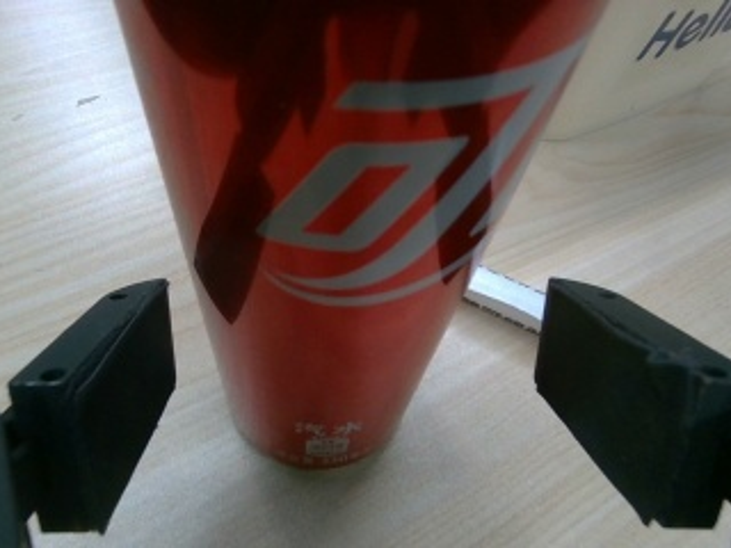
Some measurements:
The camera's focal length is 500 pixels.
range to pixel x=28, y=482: 6 cm
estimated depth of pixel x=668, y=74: 25 cm
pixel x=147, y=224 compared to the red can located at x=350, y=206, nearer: the red can located at x=350, y=206
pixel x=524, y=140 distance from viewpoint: 7 cm
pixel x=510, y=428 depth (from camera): 16 cm
